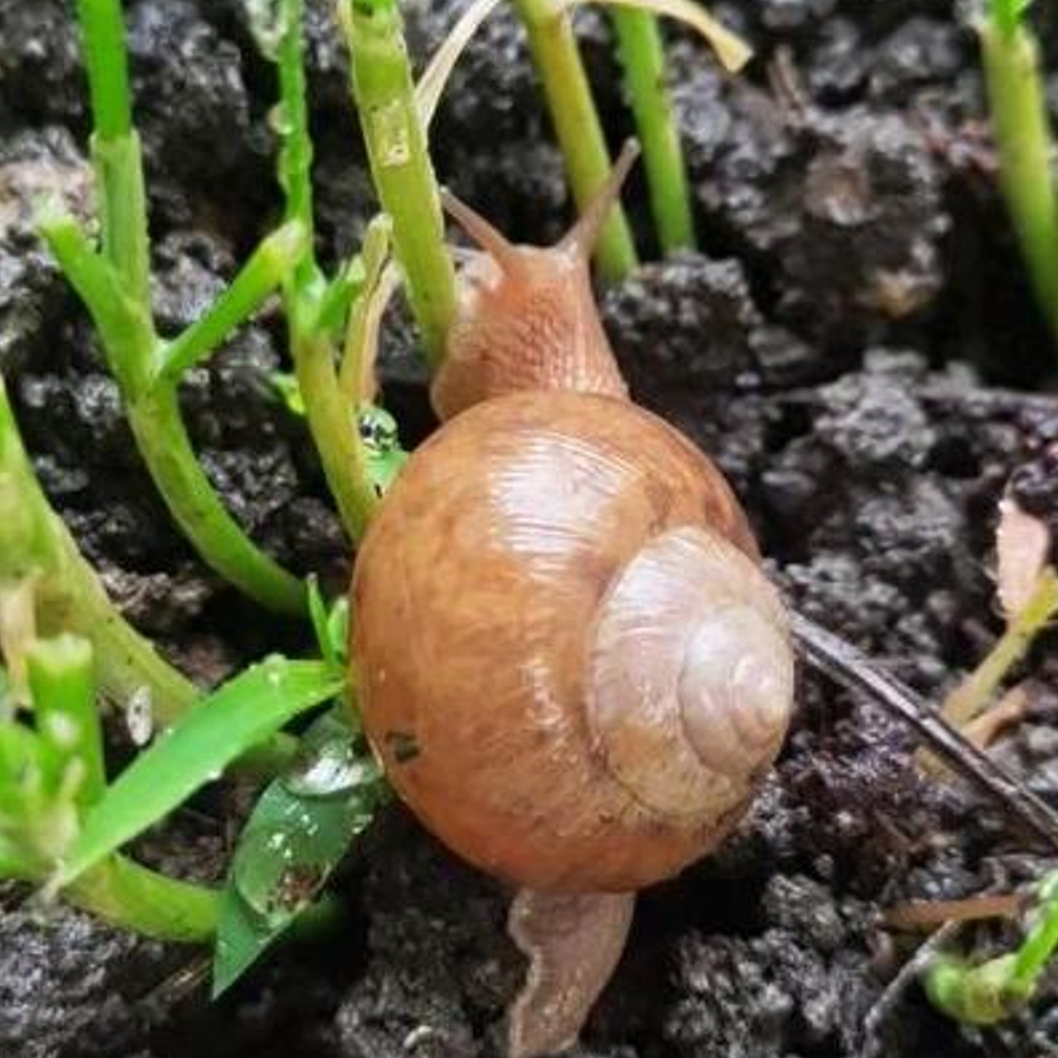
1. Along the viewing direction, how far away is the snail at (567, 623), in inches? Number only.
5.8
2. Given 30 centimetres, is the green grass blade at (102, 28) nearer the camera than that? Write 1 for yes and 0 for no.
1
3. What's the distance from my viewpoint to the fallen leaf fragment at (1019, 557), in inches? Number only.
6.5
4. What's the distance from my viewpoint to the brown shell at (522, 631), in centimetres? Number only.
14.7
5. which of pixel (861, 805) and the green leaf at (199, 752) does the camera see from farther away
pixel (861, 805)
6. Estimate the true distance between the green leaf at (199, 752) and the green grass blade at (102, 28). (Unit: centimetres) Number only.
2.9
